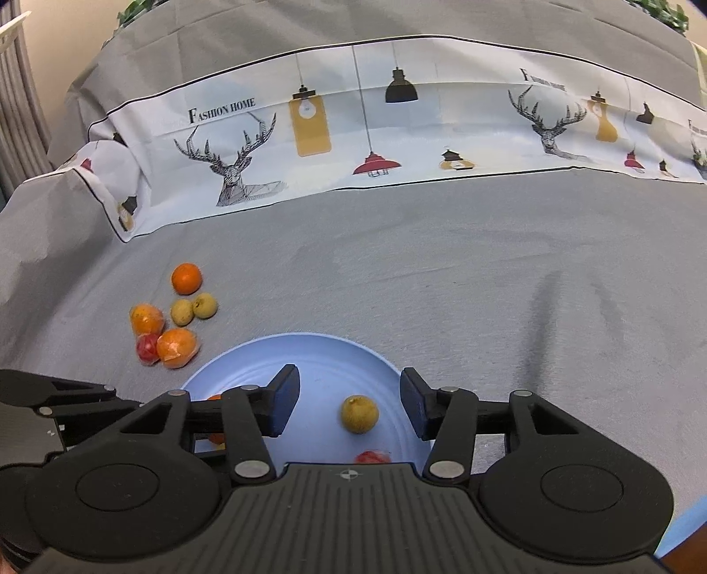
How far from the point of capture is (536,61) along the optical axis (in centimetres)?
43.4

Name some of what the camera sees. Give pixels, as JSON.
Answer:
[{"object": "red fruit", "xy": [372, 457]}]

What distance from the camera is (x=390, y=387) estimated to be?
0.228m

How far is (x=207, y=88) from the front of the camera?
18.71 inches

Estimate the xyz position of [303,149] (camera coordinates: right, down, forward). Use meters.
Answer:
(-0.084, -0.262, 0.547)

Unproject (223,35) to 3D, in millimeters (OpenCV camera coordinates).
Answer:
(-229, -470, 424)

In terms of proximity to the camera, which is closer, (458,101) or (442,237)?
(442,237)

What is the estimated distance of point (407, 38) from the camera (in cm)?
43.2

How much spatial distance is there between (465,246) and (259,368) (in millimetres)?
253

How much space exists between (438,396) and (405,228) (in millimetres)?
318

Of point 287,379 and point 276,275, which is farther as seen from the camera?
point 276,275

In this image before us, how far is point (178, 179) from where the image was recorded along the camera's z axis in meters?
0.536

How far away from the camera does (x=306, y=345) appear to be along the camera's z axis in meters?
0.262

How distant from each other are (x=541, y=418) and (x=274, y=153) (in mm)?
585

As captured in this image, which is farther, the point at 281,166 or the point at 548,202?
the point at 281,166

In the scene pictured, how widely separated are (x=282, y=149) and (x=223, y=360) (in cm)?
43.1

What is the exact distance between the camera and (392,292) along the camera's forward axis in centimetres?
32.2

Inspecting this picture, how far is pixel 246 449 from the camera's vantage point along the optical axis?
0.064 metres
